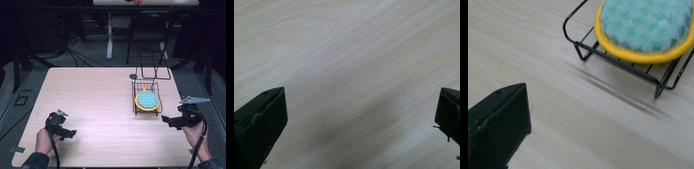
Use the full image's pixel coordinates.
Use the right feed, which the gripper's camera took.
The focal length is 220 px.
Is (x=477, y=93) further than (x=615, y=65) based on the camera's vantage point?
Yes

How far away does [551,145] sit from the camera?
0.817 ft

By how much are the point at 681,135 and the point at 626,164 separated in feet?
0.214

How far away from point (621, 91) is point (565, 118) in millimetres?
74

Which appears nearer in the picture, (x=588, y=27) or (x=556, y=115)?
(x=556, y=115)

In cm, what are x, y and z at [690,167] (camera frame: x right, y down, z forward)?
(10.9, 8.3, 20.3)

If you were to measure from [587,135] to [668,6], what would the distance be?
16.7cm

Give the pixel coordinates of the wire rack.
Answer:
(662, 64)

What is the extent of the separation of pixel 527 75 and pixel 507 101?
0.746 ft

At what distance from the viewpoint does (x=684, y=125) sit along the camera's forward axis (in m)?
0.221

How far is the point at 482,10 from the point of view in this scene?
387mm

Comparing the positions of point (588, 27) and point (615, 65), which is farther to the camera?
point (588, 27)

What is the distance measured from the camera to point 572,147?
0.242 metres

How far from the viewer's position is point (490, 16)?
375mm

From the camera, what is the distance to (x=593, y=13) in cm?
32.8

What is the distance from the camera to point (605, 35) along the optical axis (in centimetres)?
23.4

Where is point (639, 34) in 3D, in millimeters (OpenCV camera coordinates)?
(60, -51, 214)

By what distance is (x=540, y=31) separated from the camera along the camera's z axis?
33.4cm
